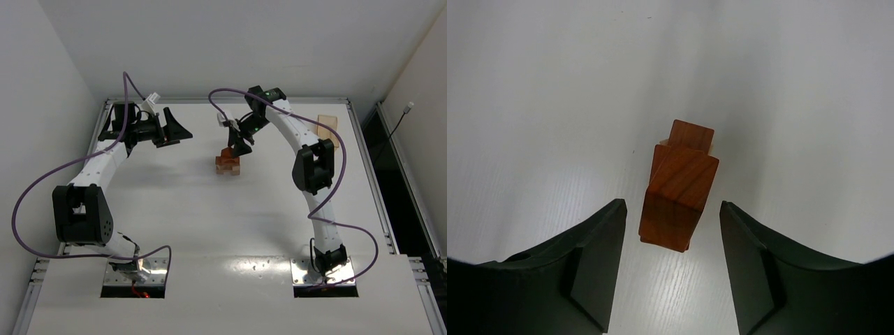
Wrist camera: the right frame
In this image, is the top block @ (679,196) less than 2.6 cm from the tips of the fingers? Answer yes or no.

Yes.

